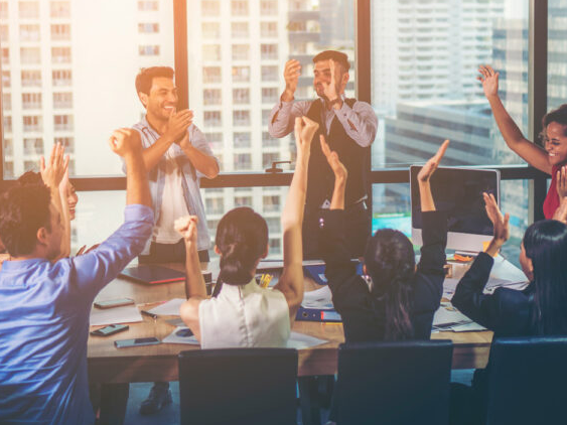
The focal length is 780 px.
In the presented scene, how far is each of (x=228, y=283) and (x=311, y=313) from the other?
0.63 meters

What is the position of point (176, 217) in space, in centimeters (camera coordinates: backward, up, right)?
(-420, -2, -57)

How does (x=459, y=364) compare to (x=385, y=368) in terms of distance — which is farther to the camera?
(x=459, y=364)

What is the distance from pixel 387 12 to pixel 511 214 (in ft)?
5.56

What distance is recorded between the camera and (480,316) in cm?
259

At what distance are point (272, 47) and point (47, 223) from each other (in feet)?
11.0

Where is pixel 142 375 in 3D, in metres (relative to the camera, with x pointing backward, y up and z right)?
(-2.58, -0.54, -0.47)

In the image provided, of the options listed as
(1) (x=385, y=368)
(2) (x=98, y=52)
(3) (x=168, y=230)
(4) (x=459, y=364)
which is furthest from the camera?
(2) (x=98, y=52)

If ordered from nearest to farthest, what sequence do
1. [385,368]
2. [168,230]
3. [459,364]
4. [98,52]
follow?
1. [385,368]
2. [459,364]
3. [168,230]
4. [98,52]

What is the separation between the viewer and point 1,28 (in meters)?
5.23

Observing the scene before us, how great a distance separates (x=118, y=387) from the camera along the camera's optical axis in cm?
299

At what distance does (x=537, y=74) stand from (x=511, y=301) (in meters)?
3.31

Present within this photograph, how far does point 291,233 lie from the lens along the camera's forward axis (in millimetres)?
2592

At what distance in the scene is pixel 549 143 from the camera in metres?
3.87

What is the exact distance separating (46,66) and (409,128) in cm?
252

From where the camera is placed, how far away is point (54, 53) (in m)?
5.26

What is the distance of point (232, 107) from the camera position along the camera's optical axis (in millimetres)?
5380

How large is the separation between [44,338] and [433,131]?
151 inches

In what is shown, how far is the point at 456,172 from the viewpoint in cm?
378

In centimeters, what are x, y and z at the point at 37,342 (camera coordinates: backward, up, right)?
(-223, -37, -70)

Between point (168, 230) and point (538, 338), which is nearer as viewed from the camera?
point (538, 338)

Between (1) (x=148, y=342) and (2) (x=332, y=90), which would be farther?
(2) (x=332, y=90)

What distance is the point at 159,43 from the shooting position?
5301mm
